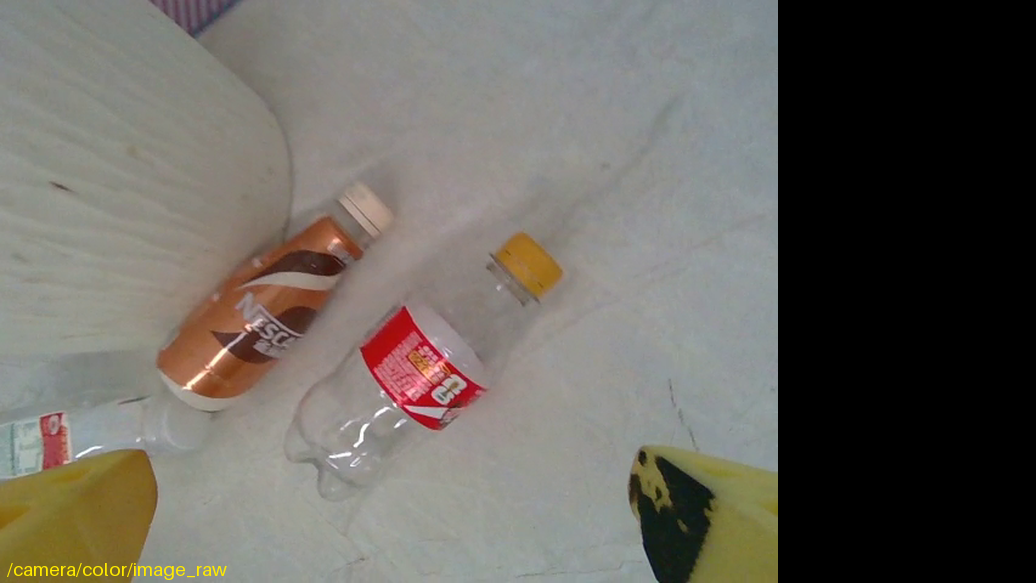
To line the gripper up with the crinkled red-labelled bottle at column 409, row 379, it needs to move 0.9 centimetres to the right.
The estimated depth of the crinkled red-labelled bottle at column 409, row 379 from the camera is 21.1 centimetres.
